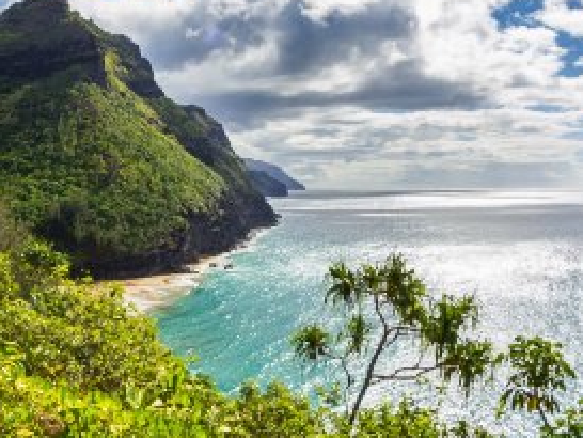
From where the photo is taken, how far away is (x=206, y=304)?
260 feet

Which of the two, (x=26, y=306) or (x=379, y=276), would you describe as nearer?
(x=26, y=306)

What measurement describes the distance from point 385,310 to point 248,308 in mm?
14711

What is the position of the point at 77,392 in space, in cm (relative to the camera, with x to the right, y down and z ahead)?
(-254, 206, 827)

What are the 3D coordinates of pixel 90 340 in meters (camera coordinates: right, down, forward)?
(-3.15, 1.91, 10.90)

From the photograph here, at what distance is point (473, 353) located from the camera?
765 inches

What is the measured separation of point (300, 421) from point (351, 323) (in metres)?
9.58

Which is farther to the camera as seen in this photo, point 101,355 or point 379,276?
point 379,276

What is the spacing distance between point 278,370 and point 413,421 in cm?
4423

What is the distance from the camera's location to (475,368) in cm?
1927

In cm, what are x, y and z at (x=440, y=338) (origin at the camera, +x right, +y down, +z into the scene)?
(356, 295, 1890)

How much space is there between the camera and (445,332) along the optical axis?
19011 mm

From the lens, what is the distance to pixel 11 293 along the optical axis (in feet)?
48.6

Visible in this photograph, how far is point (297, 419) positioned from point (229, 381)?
42.0 meters

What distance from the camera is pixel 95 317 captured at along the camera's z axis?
12244 mm

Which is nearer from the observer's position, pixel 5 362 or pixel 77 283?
pixel 5 362

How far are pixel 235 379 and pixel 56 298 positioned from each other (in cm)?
3981

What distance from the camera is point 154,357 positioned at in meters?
11.0

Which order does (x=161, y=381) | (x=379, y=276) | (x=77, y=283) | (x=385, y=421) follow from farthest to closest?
(x=379, y=276)
(x=77, y=283)
(x=385, y=421)
(x=161, y=381)

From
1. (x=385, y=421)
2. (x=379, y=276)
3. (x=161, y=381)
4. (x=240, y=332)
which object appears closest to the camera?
(x=161, y=381)

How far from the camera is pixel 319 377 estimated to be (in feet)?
178

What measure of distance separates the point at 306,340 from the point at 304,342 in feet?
3.75

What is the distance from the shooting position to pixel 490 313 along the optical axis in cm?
8044
